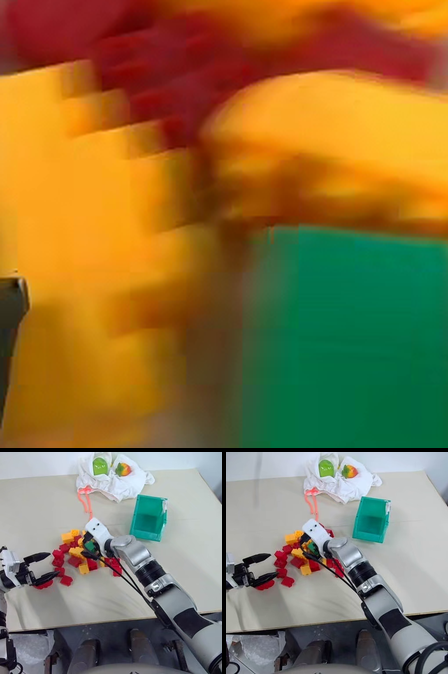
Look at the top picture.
### What is the true 3D distance from the point at column 433, row 243 to the green block at column 359, row 360?
Somewhere around 1.0 in.

### If I'm looking through this camera, how far away is the green block at column 359, row 360?
It's about 4.1 in away.

### Work out how far the point at column 116, row 130 is from the camera's viewpoint.
About 4.8 in from the camera.

